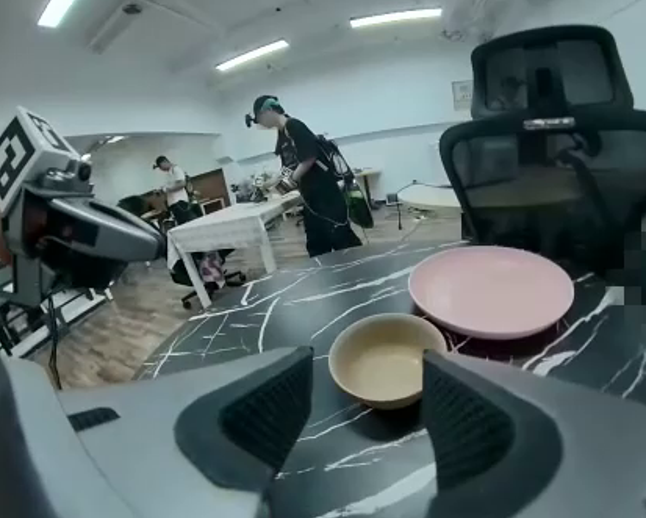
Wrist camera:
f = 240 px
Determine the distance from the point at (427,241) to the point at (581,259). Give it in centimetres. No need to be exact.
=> 40 cm.
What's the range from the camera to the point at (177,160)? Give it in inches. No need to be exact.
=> 174 in.
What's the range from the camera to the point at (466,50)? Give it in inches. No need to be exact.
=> 109 in.
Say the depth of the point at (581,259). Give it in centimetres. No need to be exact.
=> 37 cm.
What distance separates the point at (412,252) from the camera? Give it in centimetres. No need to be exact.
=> 53 cm.
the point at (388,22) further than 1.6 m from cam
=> Yes.
